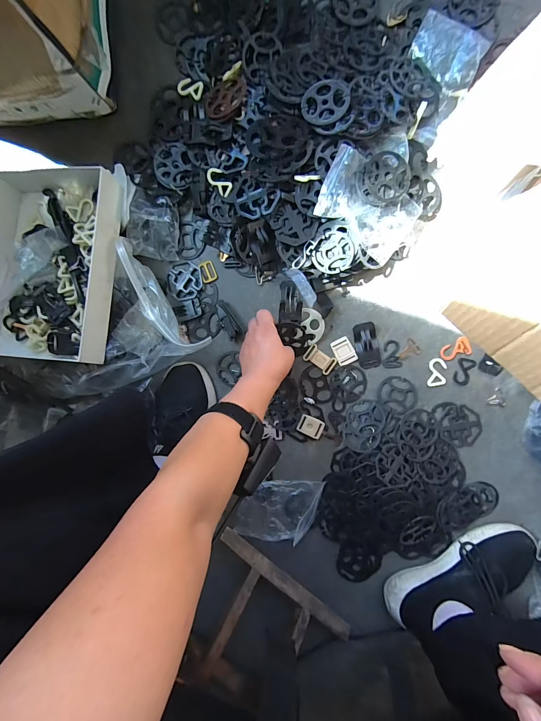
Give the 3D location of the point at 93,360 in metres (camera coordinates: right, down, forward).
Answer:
(-0.262, 0.000, 0.473)

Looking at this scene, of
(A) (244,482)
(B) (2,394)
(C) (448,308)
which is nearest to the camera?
(C) (448,308)

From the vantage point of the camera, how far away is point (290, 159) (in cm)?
45.0

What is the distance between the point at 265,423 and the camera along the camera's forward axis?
530 mm

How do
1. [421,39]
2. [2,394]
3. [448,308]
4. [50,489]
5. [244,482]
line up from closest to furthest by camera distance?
1. [50,489]
2. [448,308]
3. [244,482]
4. [421,39]
5. [2,394]

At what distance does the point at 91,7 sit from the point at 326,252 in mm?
471

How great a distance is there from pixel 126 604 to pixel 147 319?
0.384 metres

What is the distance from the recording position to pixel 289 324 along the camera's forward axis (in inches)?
19.22

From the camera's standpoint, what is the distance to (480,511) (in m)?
0.506

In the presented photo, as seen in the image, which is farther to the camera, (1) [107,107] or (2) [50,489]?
(1) [107,107]

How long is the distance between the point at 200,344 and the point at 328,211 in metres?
0.264

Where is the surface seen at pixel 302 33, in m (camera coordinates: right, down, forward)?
(0.047, -0.487, 0.474)

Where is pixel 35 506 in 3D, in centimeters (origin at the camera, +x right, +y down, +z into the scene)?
(-18.1, 11.2, 24.5)

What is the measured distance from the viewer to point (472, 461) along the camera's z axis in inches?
19.91

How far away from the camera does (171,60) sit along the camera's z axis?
504 millimetres

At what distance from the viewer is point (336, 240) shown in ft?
1.524

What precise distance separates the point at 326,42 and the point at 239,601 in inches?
33.52

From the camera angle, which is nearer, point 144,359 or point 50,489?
point 50,489

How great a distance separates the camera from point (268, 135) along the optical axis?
43.8 cm

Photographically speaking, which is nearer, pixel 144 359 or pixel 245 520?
pixel 144 359

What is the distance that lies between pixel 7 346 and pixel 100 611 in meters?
0.521

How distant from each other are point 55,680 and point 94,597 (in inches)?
1.53

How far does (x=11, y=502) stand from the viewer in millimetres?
230
